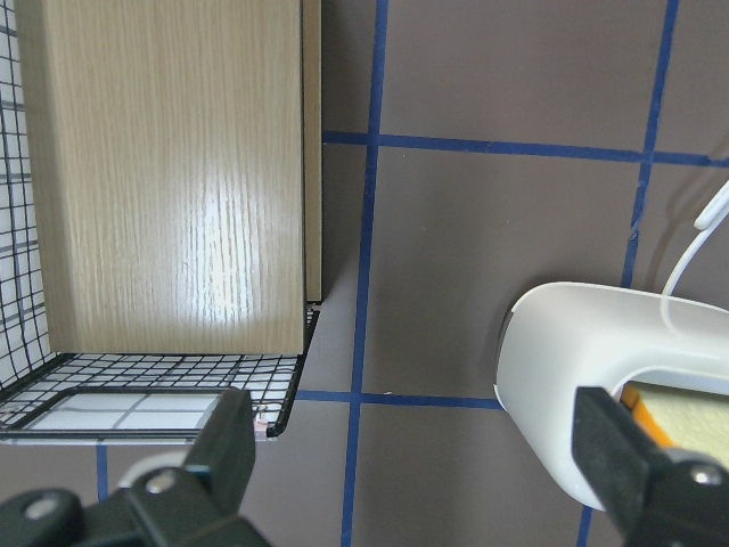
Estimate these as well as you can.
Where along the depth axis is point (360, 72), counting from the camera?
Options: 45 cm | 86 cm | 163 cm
45 cm

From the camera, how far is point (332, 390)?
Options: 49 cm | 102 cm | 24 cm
49 cm

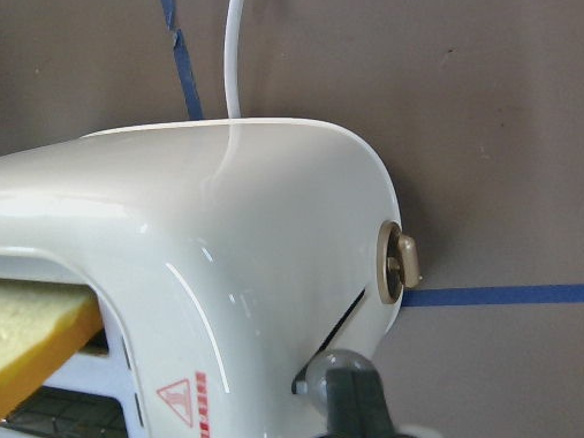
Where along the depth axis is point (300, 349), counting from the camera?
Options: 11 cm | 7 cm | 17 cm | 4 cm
17 cm

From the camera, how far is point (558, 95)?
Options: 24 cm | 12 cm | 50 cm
24 cm

